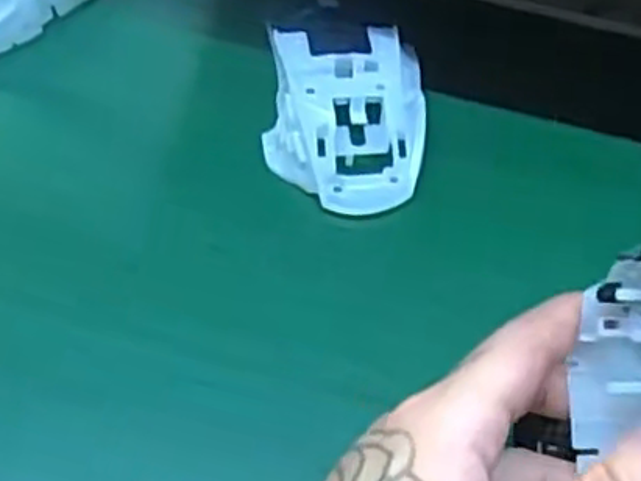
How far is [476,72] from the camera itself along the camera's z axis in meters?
0.523

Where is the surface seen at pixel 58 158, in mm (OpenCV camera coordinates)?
(-112, -35, 412)

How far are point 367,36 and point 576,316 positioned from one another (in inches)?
6.80

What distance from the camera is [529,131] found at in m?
0.411

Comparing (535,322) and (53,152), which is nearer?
(535,322)

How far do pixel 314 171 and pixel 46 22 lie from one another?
0.153 meters

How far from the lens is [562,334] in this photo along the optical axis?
26.2 cm

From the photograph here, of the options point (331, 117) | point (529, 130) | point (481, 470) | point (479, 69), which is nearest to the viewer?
point (481, 470)

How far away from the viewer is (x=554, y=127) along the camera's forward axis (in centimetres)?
41.1

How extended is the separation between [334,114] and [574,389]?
150 millimetres

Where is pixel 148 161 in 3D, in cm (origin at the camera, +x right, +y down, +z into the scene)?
(-7.4, -3.4, 41.5)

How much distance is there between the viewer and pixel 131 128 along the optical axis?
0.425 metres

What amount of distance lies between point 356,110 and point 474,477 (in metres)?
0.190

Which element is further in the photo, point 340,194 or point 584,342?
point 340,194

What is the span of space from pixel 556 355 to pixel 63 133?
0.252m

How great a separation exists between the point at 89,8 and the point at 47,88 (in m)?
0.045

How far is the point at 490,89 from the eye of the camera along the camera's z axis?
52.9cm

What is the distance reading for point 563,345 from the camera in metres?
0.262

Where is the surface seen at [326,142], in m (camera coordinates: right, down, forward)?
(0.003, -0.039, 0.374)

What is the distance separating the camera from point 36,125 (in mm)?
421

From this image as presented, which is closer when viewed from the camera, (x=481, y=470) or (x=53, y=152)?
(x=481, y=470)

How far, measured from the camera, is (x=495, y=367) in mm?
245

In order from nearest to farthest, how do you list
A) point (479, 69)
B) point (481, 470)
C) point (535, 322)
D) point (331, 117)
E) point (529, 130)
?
point (481, 470), point (535, 322), point (331, 117), point (529, 130), point (479, 69)
